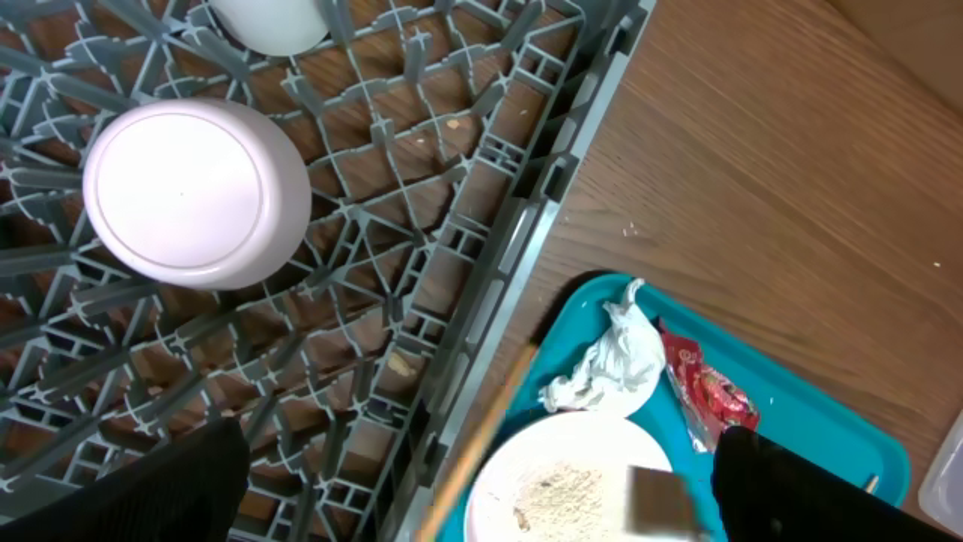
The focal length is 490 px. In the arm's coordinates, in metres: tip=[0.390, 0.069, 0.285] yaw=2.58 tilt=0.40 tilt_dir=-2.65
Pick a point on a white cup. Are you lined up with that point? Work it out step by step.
White cup: pixel (197, 193)
Where the gripper would land: (405, 277)
Offset right in the image ~ -0.113 m
Offset up in the image ~ 0.056 m
Image right, in the arm's axes = (cos(yaw), sin(yaw)) = (cos(2.58), sin(2.58)) = (-0.846, 0.533)
Image up, in the arm's axes = (-sin(yaw), cos(yaw)) = (-0.533, -0.846)
Move = offset right * image right + offset up * image up = -0.113 * (-0.846, 0.533) + 0.056 * (-0.533, -0.846) = (0.066, -0.108) m
Target = tip + move = (0.390, 0.069) + (0.066, -0.108) = (0.456, -0.039) m
Distance to move = sqrt(0.066**2 + (-0.108)**2) = 0.127 m
Lined up (within 0.02 m)? 0.127 >= 0.02, so no
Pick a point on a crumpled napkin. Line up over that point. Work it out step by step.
Crumpled napkin: pixel (610, 369)
Where the gripper would land: (405, 277)
Offset right in the image ~ 0.162 m
Offset up in the image ~ -0.077 m
Image right, in the arm's axes = (cos(yaw), sin(yaw)) = (cos(2.58), sin(2.58)) = (-0.846, 0.533)
Image up, in the arm's axes = (-sin(yaw), cos(yaw)) = (-0.533, -0.846)
Move = offset right * image right + offset up * image up = 0.162 * (-0.846, 0.533) + (-0.077) * (-0.533, -0.846) = (-0.096, 0.151) m
Target = tip + move = (0.390, 0.069) + (-0.096, 0.151) = (0.294, 0.220) m
Distance to move = sqrt((-0.096)**2 + 0.151**2) = 0.179 m
Lined up already (within 0.02 m)? 0.179 >= 0.02, so no
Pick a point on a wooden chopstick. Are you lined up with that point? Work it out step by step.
Wooden chopstick: pixel (479, 438)
Where the gripper would land: (405, 277)
Offset right in the image ~ 0.058 m
Offset up in the image ~ -0.136 m
Image right, in the arm's axes = (cos(yaw), sin(yaw)) = (cos(2.58), sin(2.58)) = (-0.846, 0.533)
Image up, in the arm's axes = (-sin(yaw), cos(yaw)) = (-0.533, -0.846)
Move = offset right * image right + offset up * image up = 0.058 * (-0.846, 0.533) + (-0.136) * (-0.533, -0.846) = (0.023, 0.146) m
Target = tip + move = (0.390, 0.069) + (0.023, 0.146) = (0.413, 0.215) m
Distance to move = sqrt(0.023**2 + 0.146**2) = 0.148 m
Lined up (within 0.02 m)? 0.148 >= 0.02, so no
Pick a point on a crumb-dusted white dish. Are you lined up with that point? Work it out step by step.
Crumb-dusted white dish: pixel (565, 482)
Where the gripper would land: (405, 277)
Offset right in the image ~ 0.132 m
Offset up in the image ~ -0.178 m
Image right, in the arm's axes = (cos(yaw), sin(yaw)) = (cos(2.58), sin(2.58)) = (-0.846, 0.533)
Image up, in the arm's axes = (-sin(yaw), cos(yaw)) = (-0.533, -0.846)
Move = offset right * image right + offset up * image up = 0.132 * (-0.846, 0.533) + (-0.178) * (-0.533, -0.846) = (-0.017, 0.221) m
Target = tip + move = (0.390, 0.069) + (-0.017, 0.221) = (0.373, 0.290) m
Distance to move = sqrt((-0.017)**2 + 0.221**2) = 0.222 m
Lined up (within 0.02 m)? 0.222 >= 0.02, so no
